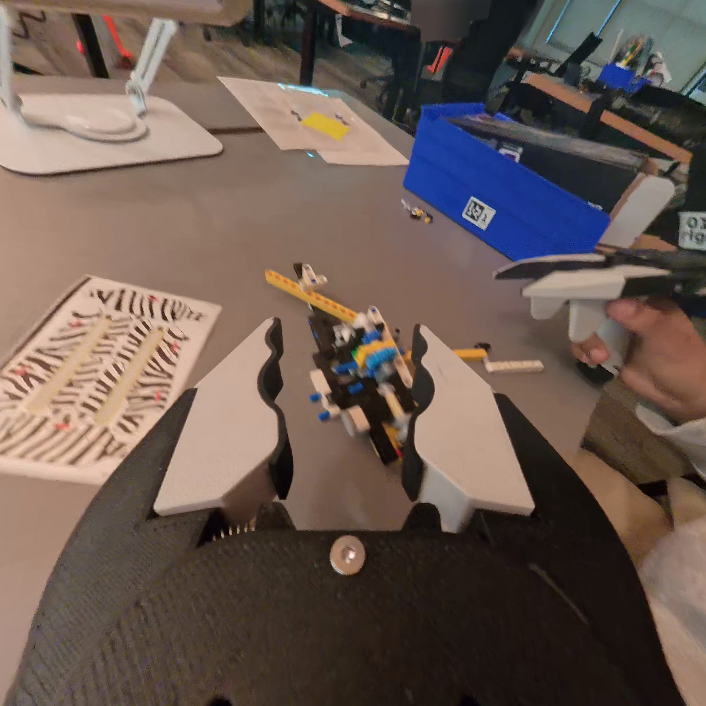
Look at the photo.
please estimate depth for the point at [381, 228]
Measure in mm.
Somewhere near 392mm.
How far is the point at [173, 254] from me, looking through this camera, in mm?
Close to 273mm.
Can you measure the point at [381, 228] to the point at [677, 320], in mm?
Estimated: 304mm.
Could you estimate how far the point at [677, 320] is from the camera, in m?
About 0.238m from the camera.
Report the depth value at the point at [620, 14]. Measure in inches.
171.4in.
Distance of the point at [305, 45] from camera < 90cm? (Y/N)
N
